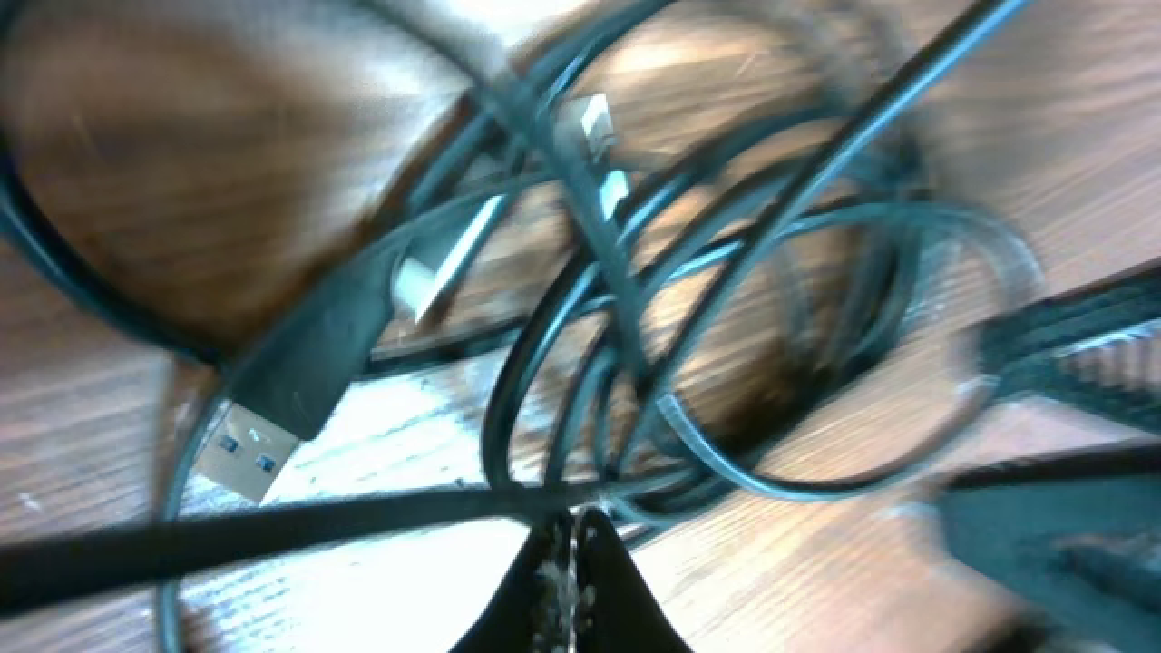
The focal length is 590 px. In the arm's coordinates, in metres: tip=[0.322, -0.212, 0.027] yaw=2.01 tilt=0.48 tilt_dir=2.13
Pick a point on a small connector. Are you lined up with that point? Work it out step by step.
Small connector: at (243, 456)
Where the gripper would land: (507, 437)
Offset right in the image ≈ -0.047 m
Offset up in the image ≈ 0.006 m (measured parallel to the ground, though from here the point appears below the landing spot)
Image right, in the arm's axes = (cos(yaw), sin(yaw)) = (cos(2.01), sin(2.01)) = (-0.425, 0.905)
Image up, in the arm's axes = (-sin(yaw), cos(yaw)) = (-0.905, -0.425)
Move = offset right × image right + offset up × image up = -0.047 × (-0.425, 0.905) + 0.006 × (-0.905, -0.425) = (0.015, -0.045) m
Target = tip + move = (0.322, -0.212) + (0.015, -0.045) = (0.337, -0.257) m
Length of the move = √(0.015² + (-0.045)²) = 0.047 m
Lined up (within 0.02 m)? 0.047 ≥ 0.02, so no
